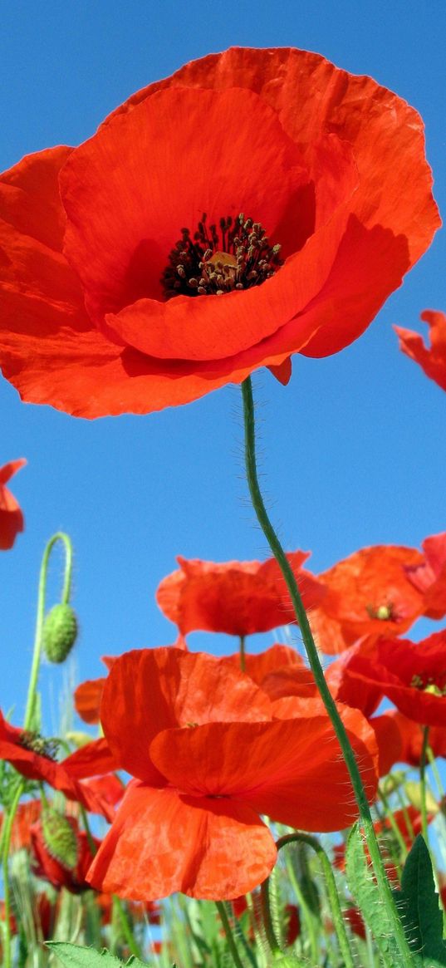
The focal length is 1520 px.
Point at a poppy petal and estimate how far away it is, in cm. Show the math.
Location: (270, 768)
Opposite edges: (150, 750), (374, 779)
Span in pixels = √((374 - 150)² + (779 - 750)²) = 226 px
Physical span ≈ 5.3 cm
Distance from the camera = focal length · physical span / span in pixels = 1520 · 5.3 / 226 = 35.6 cm
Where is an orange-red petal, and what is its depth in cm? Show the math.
Location: (181, 848)
Opposite edges: (100, 848), (274, 846)
Span in pixels = √((274 - 100)² + (848 - 846)²) = 174 px
Physical span ≈ 4.1 cm
Distance from the camera = focal length · physical span / span in pixels = 1520 · 4.1 / 174 = 35.8 cm
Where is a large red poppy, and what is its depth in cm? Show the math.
Location: (214, 776)
Opposite edges: (119, 808), (369, 728)
Span in pixels = √((369 - 119)² + (808 - 728)²) = 262 px
Physical span ≈ 6.2 cm
Distance from the camera = focal length · physical span / span in pixels = 1520 · 6.2 / 262 = 36.0 cm
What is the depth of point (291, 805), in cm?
36.3
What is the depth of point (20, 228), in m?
0.340
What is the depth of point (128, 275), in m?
0.350
